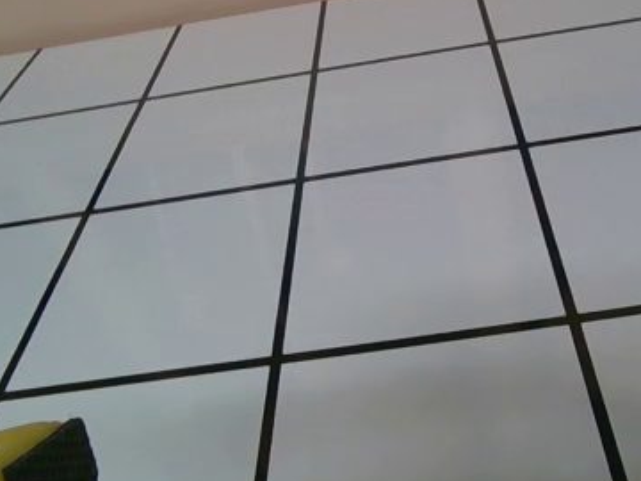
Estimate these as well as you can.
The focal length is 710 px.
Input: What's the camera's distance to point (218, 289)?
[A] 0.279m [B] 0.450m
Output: [A]
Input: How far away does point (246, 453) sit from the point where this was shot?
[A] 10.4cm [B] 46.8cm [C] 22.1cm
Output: [C]
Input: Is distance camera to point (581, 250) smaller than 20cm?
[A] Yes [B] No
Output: [B]
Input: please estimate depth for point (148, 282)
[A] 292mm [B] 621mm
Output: [A]
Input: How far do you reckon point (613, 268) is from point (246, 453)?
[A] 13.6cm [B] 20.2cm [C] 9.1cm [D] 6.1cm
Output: [A]
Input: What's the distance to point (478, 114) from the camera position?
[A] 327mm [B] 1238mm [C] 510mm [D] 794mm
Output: [A]
